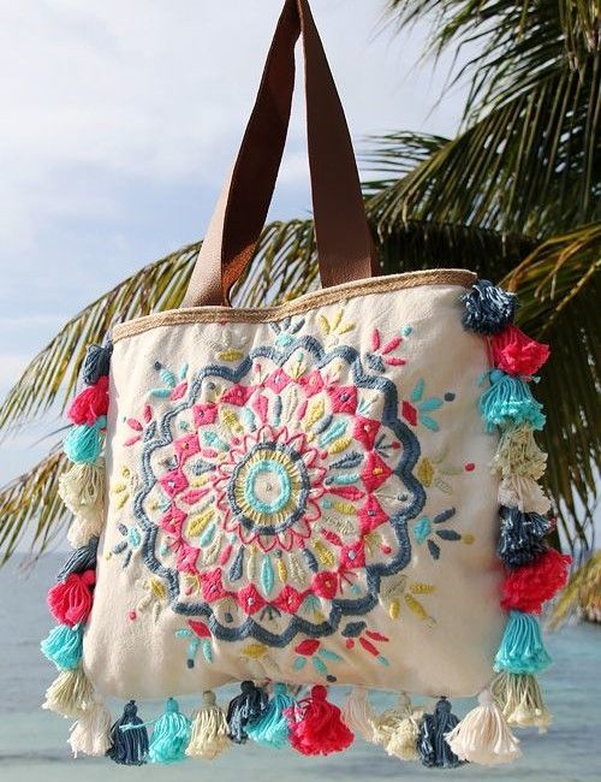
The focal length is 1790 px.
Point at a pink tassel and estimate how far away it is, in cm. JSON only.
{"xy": [317, 724], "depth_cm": 168.3}
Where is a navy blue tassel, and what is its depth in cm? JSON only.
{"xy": [436, 738], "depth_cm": 164.8}
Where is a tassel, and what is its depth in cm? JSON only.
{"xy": [485, 735], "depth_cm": 159.8}
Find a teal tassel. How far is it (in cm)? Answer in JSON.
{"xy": [273, 721], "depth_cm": 170.2}
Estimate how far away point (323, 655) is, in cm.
167.1
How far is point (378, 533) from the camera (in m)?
1.646
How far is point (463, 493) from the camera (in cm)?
164.0
